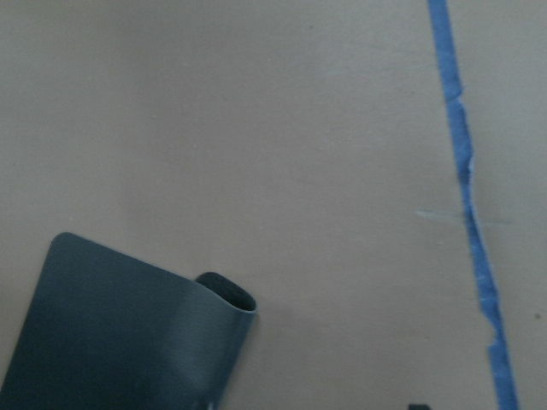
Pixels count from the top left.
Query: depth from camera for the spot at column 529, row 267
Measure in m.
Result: 0.214 metres
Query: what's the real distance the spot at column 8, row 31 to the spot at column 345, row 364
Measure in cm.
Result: 30.6 centimetres
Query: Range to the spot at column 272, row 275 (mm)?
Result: 224 millimetres
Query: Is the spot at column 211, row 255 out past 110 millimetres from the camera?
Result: yes
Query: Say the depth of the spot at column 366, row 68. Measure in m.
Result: 0.229 metres
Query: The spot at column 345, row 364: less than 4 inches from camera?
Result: no
